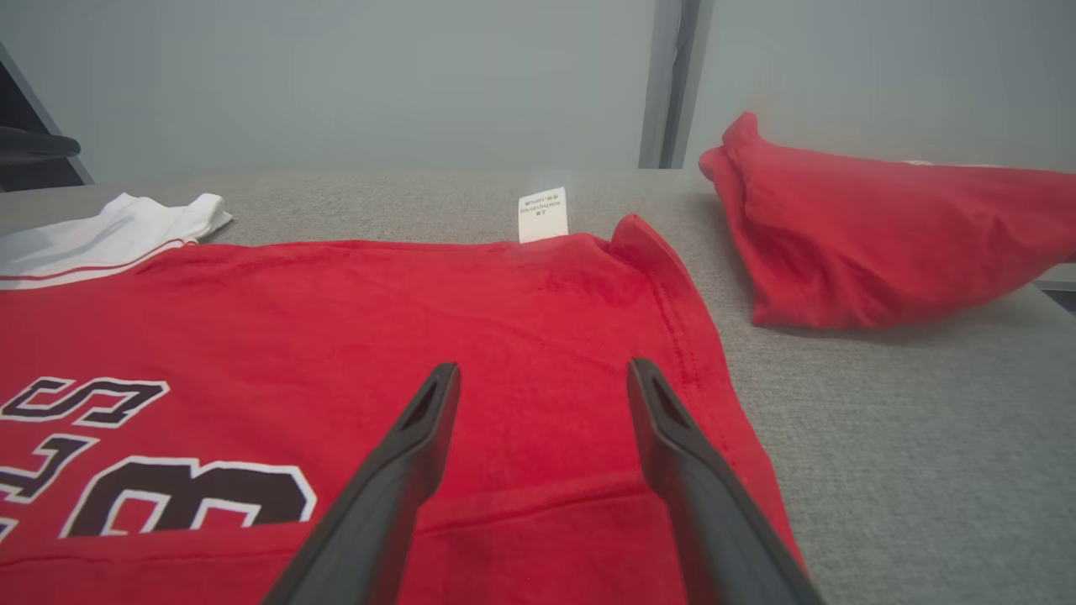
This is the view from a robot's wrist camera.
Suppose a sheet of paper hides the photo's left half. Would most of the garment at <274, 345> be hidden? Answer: yes
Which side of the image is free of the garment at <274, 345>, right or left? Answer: right
